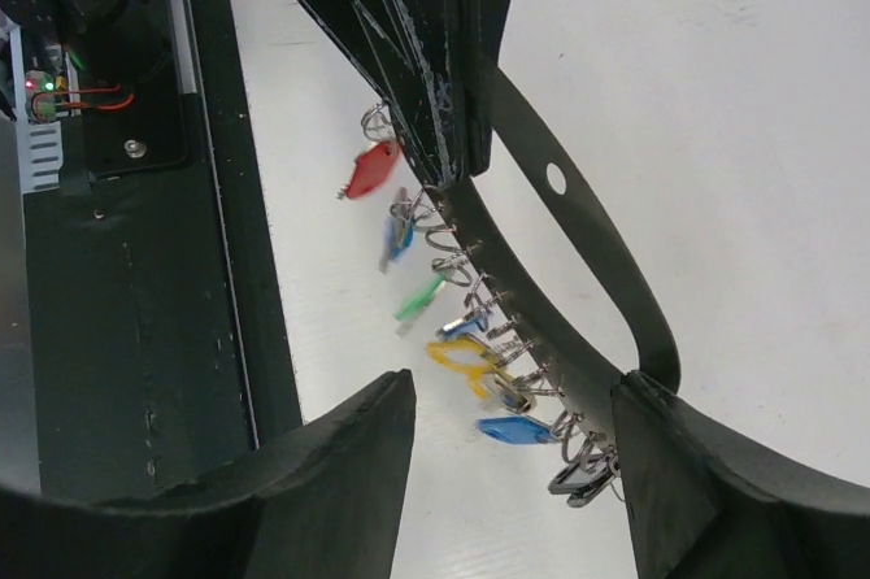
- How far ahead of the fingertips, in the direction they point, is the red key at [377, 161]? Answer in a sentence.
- Counting only the direction the gripper points, the red key at [377, 161] is ahead of the jaw tips by 30.4 cm.
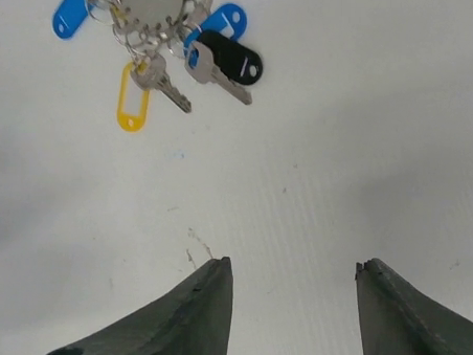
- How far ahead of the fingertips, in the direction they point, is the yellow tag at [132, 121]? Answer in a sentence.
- Counting only the direction the gripper points, the yellow tag at [132, 121] is ahead of the jaw tips by 17.2 cm.
